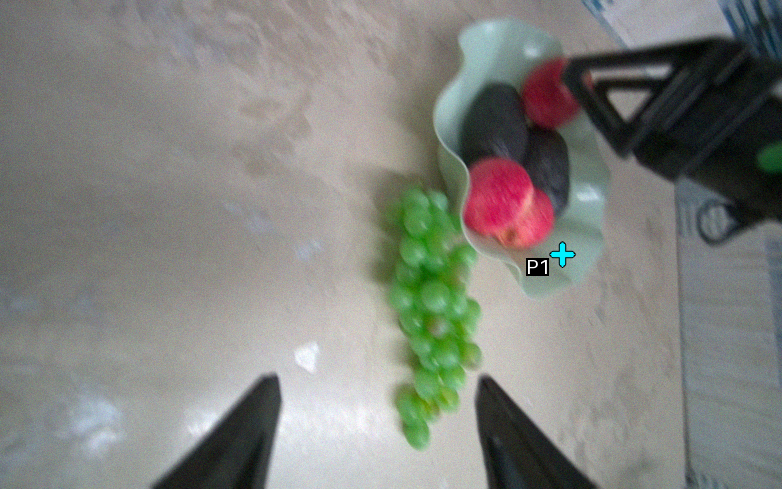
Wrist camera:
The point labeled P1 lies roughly twenty-seven centimetres from the fingertips.
